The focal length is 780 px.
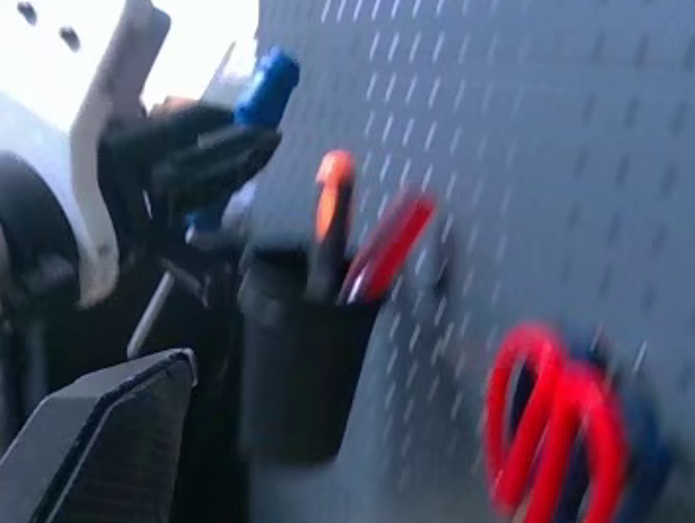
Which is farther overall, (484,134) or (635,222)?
(484,134)

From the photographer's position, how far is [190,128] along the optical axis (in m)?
0.304

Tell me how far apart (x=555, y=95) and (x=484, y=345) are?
132 millimetres

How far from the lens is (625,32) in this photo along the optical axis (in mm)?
297

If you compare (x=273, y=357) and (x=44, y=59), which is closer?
(x=44, y=59)

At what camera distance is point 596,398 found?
28.2 cm

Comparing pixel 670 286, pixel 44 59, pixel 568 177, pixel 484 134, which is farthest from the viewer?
pixel 484 134

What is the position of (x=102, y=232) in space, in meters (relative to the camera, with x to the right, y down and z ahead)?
(-0.081, -0.009, 0.263)

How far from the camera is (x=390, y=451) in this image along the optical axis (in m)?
0.506

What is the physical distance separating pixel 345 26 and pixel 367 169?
9.9 cm

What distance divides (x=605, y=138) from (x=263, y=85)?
0.465 ft

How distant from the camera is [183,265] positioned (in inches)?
12.35

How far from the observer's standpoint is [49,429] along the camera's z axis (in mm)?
78

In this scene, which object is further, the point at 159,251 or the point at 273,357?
the point at 273,357

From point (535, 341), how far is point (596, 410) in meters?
0.048

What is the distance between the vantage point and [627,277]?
302 millimetres

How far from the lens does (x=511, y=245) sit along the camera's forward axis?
14.46 inches

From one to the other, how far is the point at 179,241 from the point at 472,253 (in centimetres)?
15.9

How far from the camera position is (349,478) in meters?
0.572

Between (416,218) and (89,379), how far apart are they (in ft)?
1.103

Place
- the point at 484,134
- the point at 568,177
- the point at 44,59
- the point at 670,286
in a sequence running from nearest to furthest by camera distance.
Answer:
1. the point at 44,59
2. the point at 670,286
3. the point at 568,177
4. the point at 484,134

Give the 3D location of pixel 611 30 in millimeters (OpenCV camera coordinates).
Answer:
(104, -91, 303)

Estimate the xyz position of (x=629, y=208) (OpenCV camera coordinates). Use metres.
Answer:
(0.111, -0.021, 0.299)
